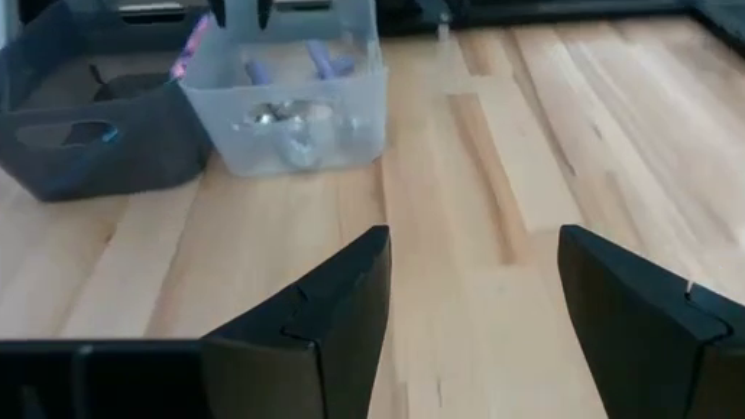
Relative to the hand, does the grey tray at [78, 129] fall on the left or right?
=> Left.
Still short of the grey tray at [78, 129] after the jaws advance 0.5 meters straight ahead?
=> No.
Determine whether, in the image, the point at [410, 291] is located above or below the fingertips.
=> Below.
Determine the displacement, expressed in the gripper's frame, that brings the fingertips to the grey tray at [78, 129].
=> 0.247 meters left, then 0.032 meters down, then 0.195 meters forward.
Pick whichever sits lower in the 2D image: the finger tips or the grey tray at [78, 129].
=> The finger tips.
